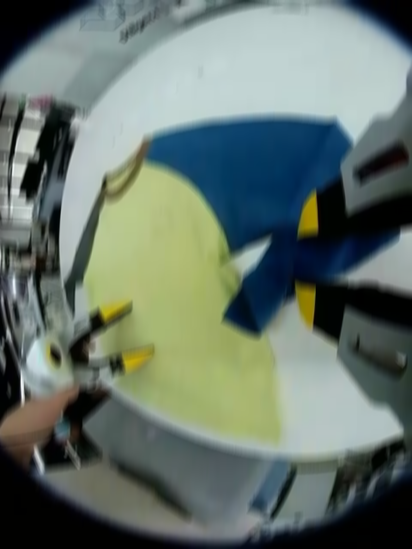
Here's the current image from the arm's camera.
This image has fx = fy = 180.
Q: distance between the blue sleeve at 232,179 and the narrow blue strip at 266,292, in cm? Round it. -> 10 centimeters
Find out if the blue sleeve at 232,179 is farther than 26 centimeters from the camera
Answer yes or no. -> No
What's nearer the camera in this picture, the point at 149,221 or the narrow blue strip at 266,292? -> The narrow blue strip at 266,292
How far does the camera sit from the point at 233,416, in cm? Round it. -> 16 centimeters
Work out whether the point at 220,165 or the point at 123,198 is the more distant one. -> The point at 123,198
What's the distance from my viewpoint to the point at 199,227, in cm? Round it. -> 17 centimeters
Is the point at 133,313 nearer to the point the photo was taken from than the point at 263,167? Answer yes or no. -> No
